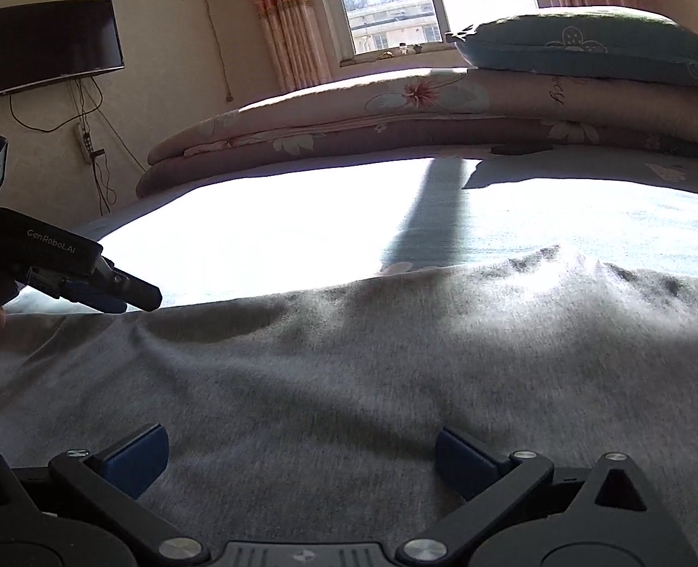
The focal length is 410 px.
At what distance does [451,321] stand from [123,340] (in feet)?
0.743

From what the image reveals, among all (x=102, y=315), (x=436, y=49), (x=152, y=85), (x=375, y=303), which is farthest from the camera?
(x=436, y=49)

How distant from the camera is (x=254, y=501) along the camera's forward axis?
135 mm

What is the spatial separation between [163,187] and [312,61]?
1.536 metres

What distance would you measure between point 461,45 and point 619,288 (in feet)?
2.697

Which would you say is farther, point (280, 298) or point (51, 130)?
point (51, 130)

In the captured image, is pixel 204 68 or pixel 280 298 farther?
pixel 204 68

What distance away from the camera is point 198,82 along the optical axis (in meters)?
2.194

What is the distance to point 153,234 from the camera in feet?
1.987

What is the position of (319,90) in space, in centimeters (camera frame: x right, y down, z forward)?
(-6.7, -52.8, 104.9)

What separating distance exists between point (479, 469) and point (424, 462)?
0.042m

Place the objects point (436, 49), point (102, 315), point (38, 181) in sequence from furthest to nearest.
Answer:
1. point (436, 49)
2. point (38, 181)
3. point (102, 315)

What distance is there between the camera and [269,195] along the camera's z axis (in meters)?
0.666

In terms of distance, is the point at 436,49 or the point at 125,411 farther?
the point at 436,49

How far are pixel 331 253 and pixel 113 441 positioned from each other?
24.3 centimetres

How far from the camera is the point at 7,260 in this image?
192 mm

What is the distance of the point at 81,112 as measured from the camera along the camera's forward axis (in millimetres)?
1526

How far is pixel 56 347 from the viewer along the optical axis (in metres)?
0.285

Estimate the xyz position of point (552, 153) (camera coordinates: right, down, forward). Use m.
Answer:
(0.392, -0.255, 0.704)

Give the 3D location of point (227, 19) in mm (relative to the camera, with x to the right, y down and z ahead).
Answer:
(-742, -1805, 2308)

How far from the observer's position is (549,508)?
7.6 cm

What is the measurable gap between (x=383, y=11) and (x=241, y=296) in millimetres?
2683

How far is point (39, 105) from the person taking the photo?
1.318 m
